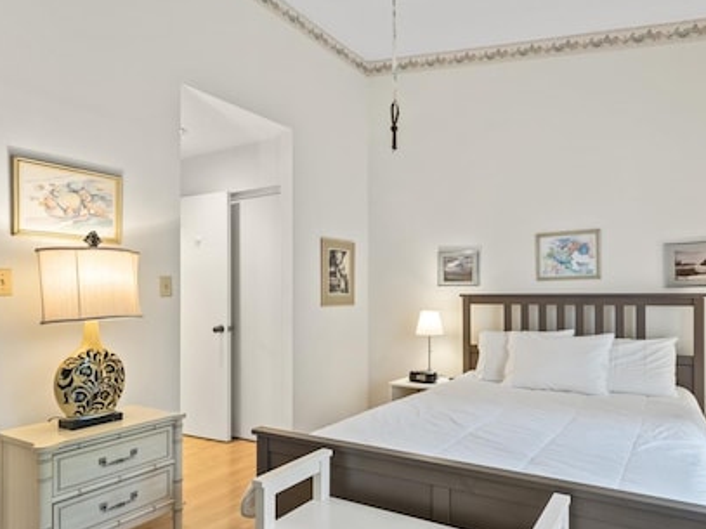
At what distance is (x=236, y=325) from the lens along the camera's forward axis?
4.41 meters

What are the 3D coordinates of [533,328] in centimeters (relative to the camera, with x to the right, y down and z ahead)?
(133, 48, 354)

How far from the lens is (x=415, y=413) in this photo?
2.50m

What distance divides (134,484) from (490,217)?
2.87 m

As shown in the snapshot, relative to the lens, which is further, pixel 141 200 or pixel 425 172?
pixel 425 172

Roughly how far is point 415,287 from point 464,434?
2133 millimetres

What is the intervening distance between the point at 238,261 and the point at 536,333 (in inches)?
100

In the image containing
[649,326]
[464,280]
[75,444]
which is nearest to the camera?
[75,444]

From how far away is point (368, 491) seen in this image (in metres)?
1.81

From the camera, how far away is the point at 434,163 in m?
4.14

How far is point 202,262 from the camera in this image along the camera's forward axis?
178 inches

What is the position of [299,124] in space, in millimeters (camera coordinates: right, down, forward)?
(-365, -1010, 3825)

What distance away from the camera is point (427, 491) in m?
1.65

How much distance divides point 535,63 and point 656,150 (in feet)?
3.64

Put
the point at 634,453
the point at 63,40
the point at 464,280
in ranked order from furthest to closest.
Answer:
1. the point at 464,280
2. the point at 63,40
3. the point at 634,453

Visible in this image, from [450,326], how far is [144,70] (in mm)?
2623

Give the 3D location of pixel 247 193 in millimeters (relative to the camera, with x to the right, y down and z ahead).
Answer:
(-845, -574, 4381)

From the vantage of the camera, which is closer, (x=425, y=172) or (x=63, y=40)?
(x=63, y=40)

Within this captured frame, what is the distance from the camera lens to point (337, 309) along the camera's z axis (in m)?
4.11

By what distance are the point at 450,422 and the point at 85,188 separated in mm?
2035

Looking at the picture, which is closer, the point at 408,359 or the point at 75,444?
the point at 75,444

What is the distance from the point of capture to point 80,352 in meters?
2.34

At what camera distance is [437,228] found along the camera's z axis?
13.4 ft
